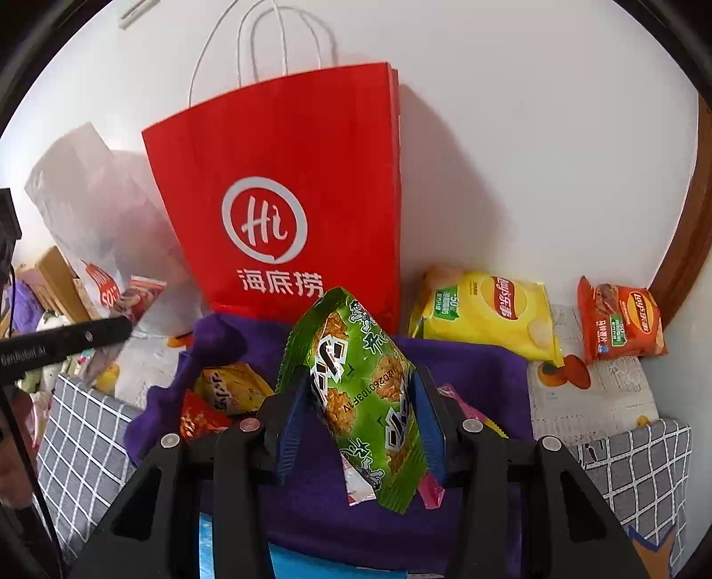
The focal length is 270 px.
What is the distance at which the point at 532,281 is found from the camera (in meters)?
0.325

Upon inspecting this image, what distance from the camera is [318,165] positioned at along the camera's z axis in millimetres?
173

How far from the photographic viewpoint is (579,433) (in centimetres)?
19.1

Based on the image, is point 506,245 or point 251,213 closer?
point 251,213

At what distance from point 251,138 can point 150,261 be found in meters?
0.204

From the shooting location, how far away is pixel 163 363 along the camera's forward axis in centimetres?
29.2

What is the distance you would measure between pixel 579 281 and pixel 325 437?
0.389 m

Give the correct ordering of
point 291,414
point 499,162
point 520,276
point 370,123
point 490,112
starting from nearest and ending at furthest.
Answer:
point 291,414 < point 370,123 < point 490,112 < point 499,162 < point 520,276

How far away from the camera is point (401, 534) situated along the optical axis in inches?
6.00

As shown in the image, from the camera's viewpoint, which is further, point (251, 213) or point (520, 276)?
point (520, 276)

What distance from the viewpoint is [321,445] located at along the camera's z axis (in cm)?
21.8

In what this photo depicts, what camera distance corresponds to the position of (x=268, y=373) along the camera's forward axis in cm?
27.8

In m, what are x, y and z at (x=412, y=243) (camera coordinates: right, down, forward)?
(0.061, -0.073, 0.323)

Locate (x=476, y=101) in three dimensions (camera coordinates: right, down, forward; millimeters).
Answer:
(112, -197, 196)

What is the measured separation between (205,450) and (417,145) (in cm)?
29.1

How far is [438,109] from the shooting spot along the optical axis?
21.1 cm

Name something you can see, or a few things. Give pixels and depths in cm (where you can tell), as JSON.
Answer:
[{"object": "yellow chip bag", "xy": [490, 316], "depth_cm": 27.1}, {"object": "grey checked cloth", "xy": [85, 428]}, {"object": "orange chip bag", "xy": [623, 321]}, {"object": "green snack packet", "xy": [365, 388], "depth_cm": 9.5}]

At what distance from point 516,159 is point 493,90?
0.261 feet
